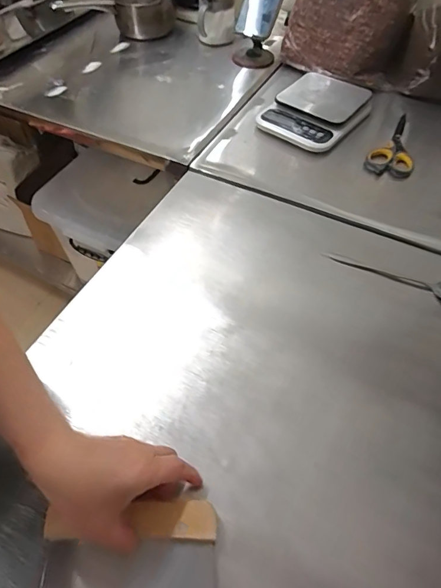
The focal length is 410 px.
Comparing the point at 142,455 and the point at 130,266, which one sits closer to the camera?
the point at 142,455

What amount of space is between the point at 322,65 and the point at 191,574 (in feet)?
2.882

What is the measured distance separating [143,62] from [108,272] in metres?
0.653

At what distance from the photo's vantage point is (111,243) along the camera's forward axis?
39.67 inches

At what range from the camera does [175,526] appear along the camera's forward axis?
1.193 ft

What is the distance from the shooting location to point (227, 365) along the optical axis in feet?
1.566

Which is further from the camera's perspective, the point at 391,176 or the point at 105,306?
the point at 391,176

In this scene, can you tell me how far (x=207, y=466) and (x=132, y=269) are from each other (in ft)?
0.895

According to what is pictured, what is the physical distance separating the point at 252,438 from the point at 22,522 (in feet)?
0.764

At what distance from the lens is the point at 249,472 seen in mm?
414

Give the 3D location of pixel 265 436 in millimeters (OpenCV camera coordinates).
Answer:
(45, 148, 437)

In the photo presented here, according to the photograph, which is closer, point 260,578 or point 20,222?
point 260,578

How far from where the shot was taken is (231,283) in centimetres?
54.8

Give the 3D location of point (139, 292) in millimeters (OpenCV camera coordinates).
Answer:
(-110, -2, 542)

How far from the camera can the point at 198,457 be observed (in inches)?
16.41

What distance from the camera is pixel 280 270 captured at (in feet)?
1.858

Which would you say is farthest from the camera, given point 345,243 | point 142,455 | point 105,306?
point 345,243

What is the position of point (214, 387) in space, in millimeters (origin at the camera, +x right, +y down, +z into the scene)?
(-8, 102, 458)

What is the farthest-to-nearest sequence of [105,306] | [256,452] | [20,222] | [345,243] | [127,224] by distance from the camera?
1. [20,222]
2. [127,224]
3. [345,243]
4. [105,306]
5. [256,452]

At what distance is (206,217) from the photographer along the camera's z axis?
62.0 cm

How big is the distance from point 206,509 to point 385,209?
0.472 m

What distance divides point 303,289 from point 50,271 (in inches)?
43.49

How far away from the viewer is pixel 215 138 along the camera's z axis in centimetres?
72.3
